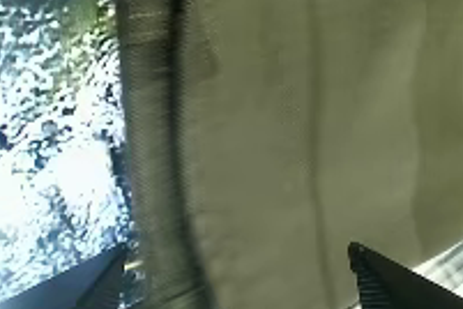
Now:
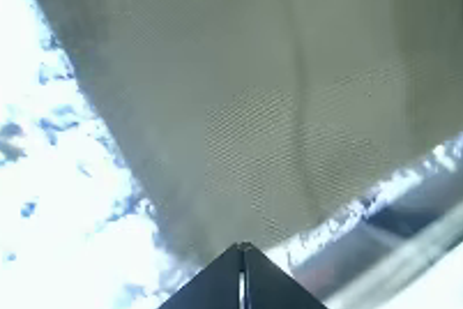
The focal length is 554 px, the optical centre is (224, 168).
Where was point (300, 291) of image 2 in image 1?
on the gripper
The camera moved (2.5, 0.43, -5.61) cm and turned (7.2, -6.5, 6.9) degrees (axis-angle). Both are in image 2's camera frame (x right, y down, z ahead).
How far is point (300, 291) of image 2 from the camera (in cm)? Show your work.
Match in image 1: it moves with the camera, so can't triangulate
Estimated depth ≈ 13.0 cm
